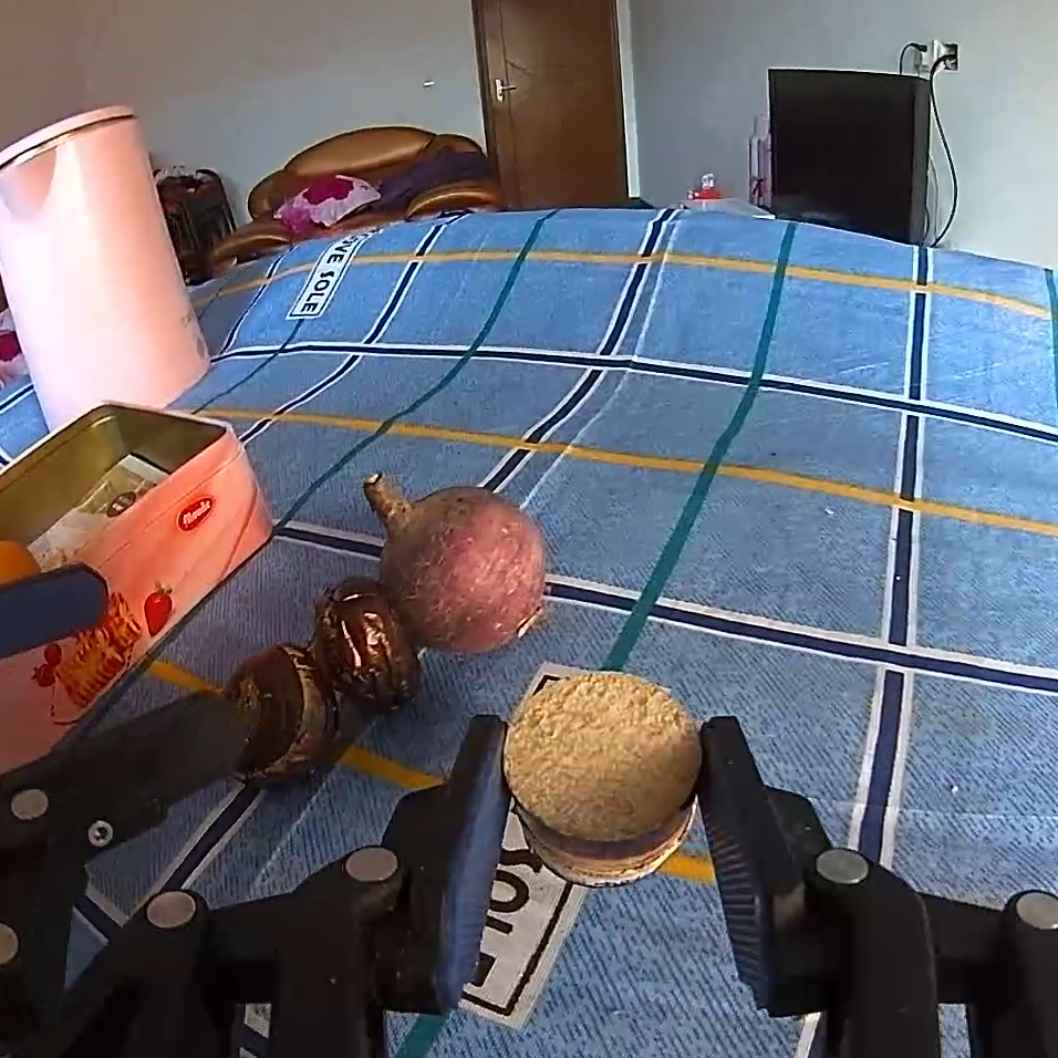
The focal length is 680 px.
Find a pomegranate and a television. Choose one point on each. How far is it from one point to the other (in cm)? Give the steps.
Pomegranate: at (465, 559), depth ~ 17.6 cm
Television: at (846, 134), depth ~ 141.5 cm
Offset across the image ~ 128.0 cm
Depth offset = 141.5 - 17.6 = 123.9 cm
Straight-line distance = sqrt(offset across the image**2 + depth offset**2) = sqrt(128.0**2 + 123.9**2) = 178.1 cm
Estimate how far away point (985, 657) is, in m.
0.180
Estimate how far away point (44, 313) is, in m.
0.308
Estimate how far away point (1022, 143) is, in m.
1.041
